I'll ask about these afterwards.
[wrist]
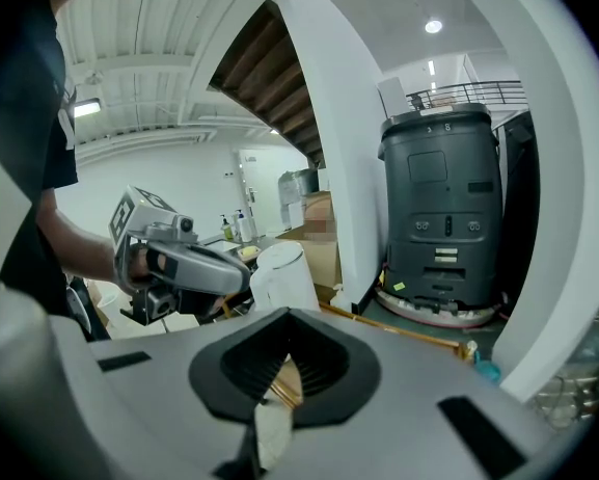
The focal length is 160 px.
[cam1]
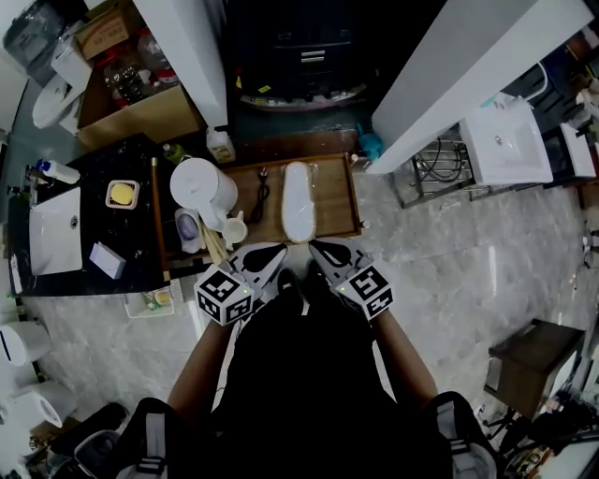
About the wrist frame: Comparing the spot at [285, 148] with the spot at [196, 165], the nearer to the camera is the spot at [196, 165].
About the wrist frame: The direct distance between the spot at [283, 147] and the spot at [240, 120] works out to 1.60 m.
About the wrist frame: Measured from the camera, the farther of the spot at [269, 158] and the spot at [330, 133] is the spot at [269, 158].
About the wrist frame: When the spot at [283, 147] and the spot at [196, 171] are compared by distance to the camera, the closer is the spot at [196, 171].
